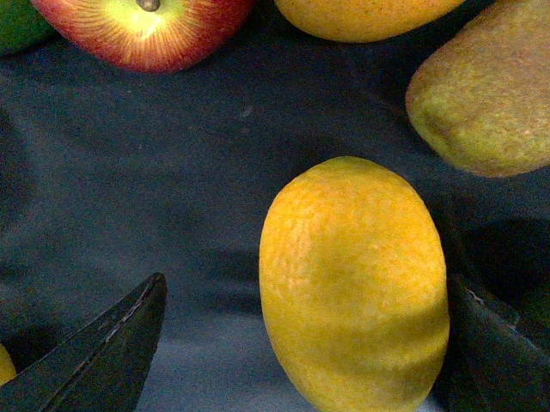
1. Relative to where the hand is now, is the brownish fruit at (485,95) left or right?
Right
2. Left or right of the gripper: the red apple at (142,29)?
Left
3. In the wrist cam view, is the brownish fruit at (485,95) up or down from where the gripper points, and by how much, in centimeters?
Up: 5.0 cm
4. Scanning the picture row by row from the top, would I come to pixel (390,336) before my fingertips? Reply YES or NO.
NO
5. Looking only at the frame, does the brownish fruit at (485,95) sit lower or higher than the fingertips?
Higher
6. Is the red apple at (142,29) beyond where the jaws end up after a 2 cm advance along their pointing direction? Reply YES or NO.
YES
